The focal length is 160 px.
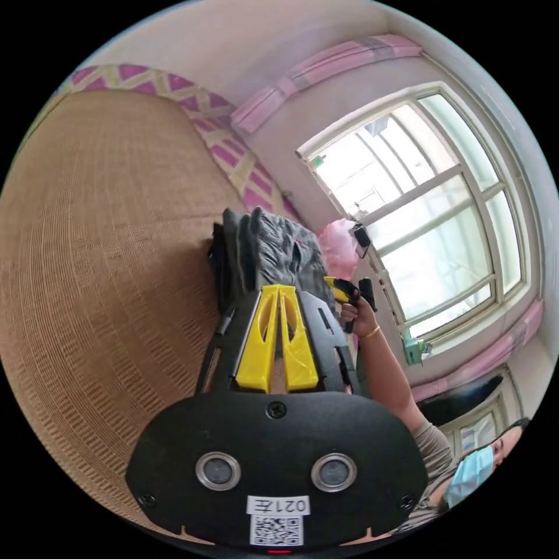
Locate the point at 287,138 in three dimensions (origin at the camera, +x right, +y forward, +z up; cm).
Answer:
(6.3, 137.7, 160.2)

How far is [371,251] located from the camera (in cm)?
156.2

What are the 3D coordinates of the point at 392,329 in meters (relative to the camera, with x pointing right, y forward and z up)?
(1.286, 1.625, -0.524)

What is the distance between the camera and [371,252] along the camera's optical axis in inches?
61.57

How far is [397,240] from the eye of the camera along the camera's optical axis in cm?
151.9

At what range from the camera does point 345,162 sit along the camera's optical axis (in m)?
1.461

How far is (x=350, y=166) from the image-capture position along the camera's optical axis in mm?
1470

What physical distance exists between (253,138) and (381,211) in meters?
1.692

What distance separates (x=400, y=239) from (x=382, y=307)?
0.786 m

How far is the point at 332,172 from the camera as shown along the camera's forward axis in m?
1.527

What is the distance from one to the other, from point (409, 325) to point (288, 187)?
2130mm

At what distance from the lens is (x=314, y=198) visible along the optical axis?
152.9cm

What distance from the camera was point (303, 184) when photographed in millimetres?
1508

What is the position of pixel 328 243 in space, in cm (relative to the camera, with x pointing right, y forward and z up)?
(33.0, 111.8, 29.4)

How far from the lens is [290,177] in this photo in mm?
1514
